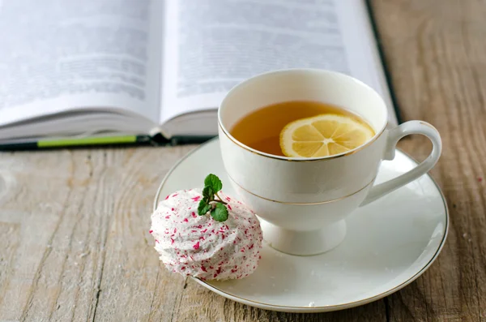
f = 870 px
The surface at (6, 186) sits 535 mm from the camera.
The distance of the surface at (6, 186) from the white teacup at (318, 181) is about 219 mm.
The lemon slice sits 456 mm from the camera.
